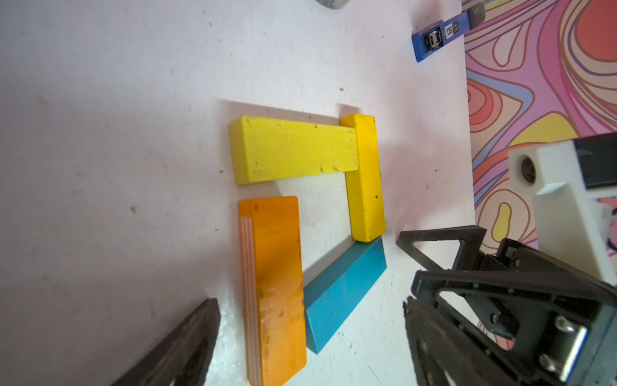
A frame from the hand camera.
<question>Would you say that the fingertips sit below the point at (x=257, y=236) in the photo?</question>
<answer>Yes.</answer>
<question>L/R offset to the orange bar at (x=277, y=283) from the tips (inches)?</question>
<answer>Roughly 0.6 in to the left.</answer>
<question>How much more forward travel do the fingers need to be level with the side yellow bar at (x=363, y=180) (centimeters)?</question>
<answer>8.4 cm more.</answer>
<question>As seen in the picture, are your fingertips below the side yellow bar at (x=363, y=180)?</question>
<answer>Yes.</answer>
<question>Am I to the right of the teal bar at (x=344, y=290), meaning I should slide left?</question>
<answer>no</answer>
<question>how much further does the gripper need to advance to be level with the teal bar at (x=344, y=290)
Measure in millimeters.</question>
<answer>35 mm.</answer>
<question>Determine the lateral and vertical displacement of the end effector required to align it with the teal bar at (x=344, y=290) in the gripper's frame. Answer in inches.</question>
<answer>To center the teal bar at (x=344, y=290) on the tool axis, the gripper moves 0.9 in to the right and 1.2 in down.</answer>
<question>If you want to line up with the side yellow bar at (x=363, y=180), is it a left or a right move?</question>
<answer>Right, judging by the image.</answer>
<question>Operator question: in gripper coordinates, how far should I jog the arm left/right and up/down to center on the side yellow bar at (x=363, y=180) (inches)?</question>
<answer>You'd move 1.6 in to the right and 0.8 in up.</answer>
